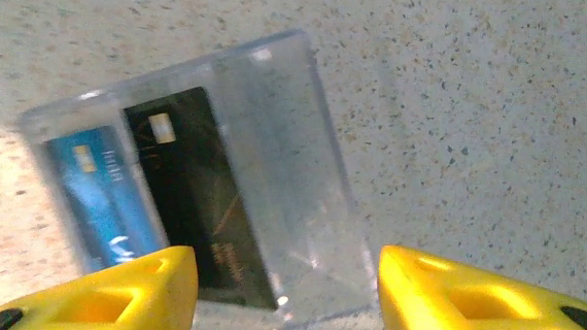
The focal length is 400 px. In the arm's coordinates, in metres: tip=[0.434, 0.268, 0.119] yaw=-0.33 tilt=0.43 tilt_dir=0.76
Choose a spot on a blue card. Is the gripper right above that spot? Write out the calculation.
Blue card: at (95, 195)
Spot straight below the gripper: (242, 172)
Offset right in the image ≈ -0.060 m
Offset up in the image ≈ 0.000 m
Image right, in the arm's axes = (cos(yaw), sin(yaw)) = (cos(-0.33), sin(-0.33)) = (0.946, -0.324)
Image up, in the arm's axes = (-sin(yaw), cos(yaw)) = (0.324, 0.946)
Move = offset right * image right + offset up * image up = -0.060 * (0.946, -0.324) + 0.000 * (0.324, 0.946) = (-0.057, 0.019) m
Goal = tip + move = (0.434, 0.268) + (-0.057, 0.019) = (0.377, 0.287) m
Distance to move = sqrt((-0.057)^2 + 0.019^2) = 0.060 m
Lined up (within 0.02 m)? 0.060 >= 0.02, so no
